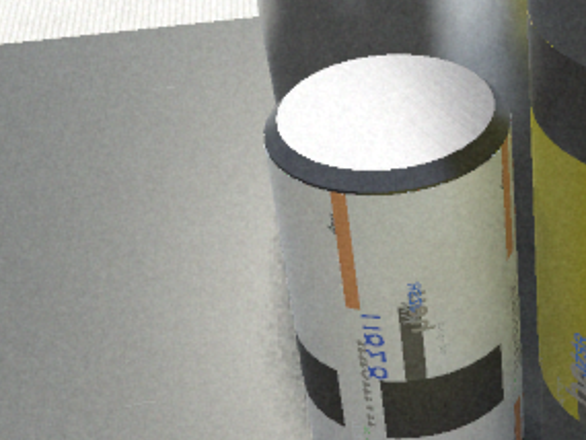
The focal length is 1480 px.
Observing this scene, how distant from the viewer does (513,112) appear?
0.498m

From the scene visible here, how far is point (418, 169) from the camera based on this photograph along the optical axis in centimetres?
37.0

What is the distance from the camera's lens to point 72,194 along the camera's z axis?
603 millimetres

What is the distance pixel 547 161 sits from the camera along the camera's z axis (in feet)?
1.204

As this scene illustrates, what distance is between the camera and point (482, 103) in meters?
0.390

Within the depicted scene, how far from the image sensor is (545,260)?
389 mm

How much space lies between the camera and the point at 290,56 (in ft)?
1.777

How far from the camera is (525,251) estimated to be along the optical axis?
1.752 feet

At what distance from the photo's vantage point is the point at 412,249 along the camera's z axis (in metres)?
0.380
